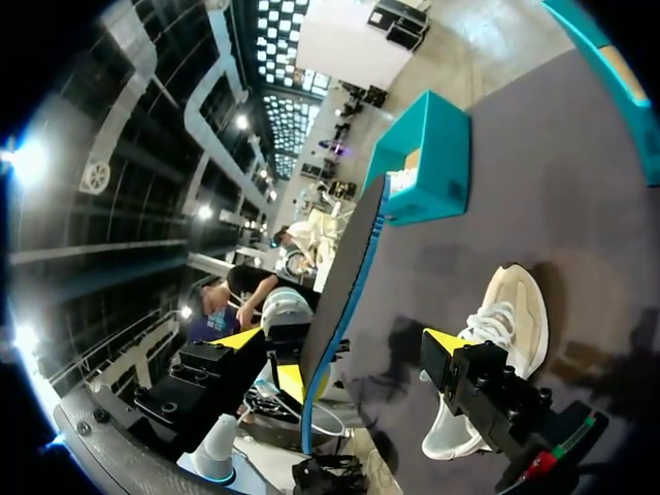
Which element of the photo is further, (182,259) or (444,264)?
(182,259)

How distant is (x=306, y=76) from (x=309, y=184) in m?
3.542

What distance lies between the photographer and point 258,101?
18.890 ft

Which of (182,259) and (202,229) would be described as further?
(202,229)

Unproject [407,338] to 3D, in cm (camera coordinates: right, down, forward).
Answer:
(15.9, 21.3, 49.8)

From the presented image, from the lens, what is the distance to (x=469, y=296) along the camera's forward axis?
13.81 inches

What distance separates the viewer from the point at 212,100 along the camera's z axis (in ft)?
13.334

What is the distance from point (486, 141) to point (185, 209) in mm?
6907

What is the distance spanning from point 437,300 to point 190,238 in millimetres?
7248

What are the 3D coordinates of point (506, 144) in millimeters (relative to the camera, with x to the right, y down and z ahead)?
(331, -222, 308)

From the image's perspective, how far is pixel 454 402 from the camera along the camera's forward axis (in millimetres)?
64

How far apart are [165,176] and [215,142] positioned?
6.574ft

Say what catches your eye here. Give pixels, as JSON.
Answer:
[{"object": "shoe", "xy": [495, 340]}]

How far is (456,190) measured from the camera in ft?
1.339

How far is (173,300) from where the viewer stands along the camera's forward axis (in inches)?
212.67

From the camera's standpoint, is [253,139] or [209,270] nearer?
[209,270]

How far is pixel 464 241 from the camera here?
403 millimetres

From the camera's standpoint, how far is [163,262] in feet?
15.226
